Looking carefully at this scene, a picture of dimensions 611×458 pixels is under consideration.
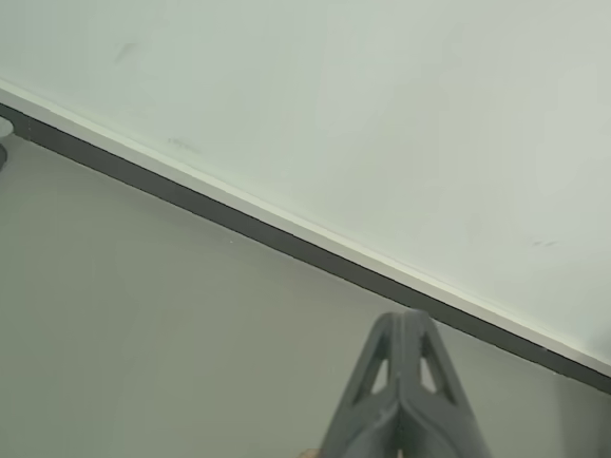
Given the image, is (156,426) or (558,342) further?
(558,342)

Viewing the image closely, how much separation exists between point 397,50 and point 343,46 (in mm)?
60

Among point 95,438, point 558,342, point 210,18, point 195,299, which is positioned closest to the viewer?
point 95,438

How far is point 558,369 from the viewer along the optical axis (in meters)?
0.80

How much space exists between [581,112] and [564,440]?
48.8cm

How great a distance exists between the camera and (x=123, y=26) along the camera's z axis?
63.7cm

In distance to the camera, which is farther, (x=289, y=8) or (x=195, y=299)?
(x=195, y=299)

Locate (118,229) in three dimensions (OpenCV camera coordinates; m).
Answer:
(-0.236, 0.004, 0.710)

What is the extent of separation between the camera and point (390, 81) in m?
0.59

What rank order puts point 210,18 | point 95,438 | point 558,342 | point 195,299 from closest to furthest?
point 95,438, point 210,18, point 195,299, point 558,342

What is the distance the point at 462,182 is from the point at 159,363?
423 mm

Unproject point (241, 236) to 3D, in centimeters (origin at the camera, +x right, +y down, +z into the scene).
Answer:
(-9.0, 1.5, 77.5)

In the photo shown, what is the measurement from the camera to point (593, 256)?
0.66 m

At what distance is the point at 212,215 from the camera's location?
77.1cm

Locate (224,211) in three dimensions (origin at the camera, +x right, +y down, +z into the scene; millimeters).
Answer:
(-112, -21, 765)

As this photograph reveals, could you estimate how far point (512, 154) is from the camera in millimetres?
604

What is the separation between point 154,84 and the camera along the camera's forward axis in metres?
0.67

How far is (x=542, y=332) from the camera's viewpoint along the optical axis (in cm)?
75.7

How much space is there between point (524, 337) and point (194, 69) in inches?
23.85

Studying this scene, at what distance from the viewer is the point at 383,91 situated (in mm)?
601

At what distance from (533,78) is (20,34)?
0.60m

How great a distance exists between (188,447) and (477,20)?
1.759 feet

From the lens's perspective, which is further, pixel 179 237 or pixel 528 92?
pixel 179 237
